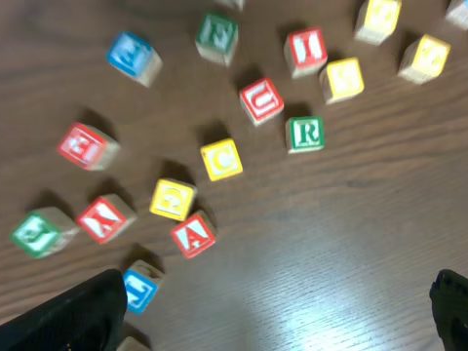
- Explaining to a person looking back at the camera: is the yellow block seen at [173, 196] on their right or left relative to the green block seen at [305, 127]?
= right
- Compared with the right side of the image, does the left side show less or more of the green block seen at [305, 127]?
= less
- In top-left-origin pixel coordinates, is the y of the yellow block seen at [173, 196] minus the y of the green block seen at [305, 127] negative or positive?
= positive
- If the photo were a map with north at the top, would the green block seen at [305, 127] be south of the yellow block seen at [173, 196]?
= no
